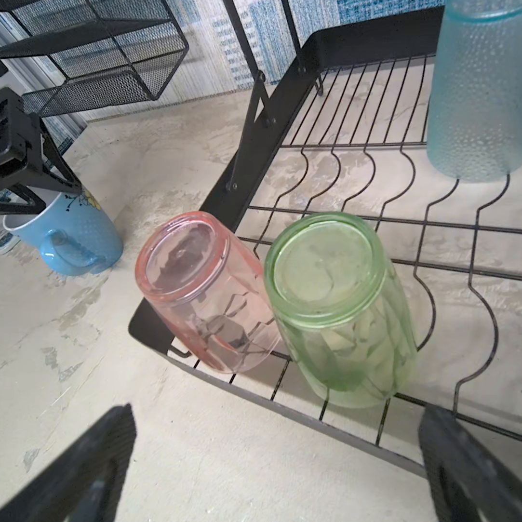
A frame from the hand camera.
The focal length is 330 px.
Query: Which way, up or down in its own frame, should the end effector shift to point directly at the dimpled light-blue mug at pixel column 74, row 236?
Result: down
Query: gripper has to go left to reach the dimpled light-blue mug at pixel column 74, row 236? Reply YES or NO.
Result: YES.
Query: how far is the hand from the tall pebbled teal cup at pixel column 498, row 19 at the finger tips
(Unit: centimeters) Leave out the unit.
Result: 23.9
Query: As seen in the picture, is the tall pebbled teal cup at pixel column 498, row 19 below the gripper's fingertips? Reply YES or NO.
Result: NO.
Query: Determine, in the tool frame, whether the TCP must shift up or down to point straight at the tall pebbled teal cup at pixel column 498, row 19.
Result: up
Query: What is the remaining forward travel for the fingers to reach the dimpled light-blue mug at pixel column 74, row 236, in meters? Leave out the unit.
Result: 0.254
